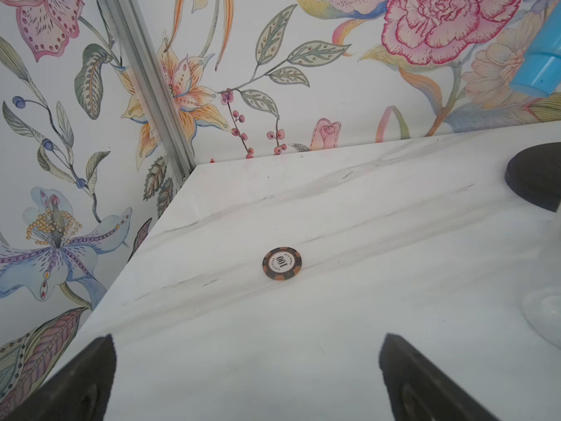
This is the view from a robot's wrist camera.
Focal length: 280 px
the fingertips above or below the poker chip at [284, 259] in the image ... below
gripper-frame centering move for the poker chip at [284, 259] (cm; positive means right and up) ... 4, -10
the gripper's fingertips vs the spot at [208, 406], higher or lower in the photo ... higher
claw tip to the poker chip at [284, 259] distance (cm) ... 19
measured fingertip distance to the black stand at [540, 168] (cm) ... 35
